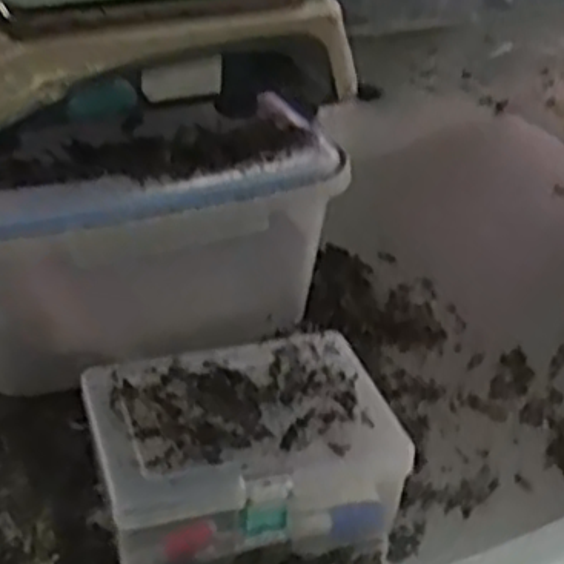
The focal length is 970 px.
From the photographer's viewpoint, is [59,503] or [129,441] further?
[59,503]

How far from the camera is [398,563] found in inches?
23.04

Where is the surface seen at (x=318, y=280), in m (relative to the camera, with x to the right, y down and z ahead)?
(0.031, -0.001, 0.816)

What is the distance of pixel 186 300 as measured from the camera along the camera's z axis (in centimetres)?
68.6

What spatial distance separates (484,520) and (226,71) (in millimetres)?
368

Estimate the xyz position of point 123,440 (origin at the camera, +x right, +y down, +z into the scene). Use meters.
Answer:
(-0.091, 0.091, 0.551)

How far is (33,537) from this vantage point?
57.7 centimetres

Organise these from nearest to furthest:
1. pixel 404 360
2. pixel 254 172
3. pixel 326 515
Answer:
pixel 326 515
pixel 254 172
pixel 404 360

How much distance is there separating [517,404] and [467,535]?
14.1 cm

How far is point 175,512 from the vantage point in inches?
20.54

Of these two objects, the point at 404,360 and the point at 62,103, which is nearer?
the point at 62,103

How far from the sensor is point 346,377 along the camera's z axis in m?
0.612

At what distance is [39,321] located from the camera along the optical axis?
25.60 inches

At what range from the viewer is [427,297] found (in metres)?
0.832

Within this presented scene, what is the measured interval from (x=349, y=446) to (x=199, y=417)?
9.1 centimetres

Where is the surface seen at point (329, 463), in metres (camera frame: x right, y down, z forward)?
(0.027, 0.104, 0.552)

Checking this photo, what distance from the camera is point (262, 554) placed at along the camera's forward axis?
569mm

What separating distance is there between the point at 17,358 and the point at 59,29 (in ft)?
0.749

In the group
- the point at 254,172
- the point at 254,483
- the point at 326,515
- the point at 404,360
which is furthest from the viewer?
the point at 404,360

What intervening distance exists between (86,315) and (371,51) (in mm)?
816

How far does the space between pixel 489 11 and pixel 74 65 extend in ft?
3.163

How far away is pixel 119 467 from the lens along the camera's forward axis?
1.760ft

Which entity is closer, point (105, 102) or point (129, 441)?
point (129, 441)
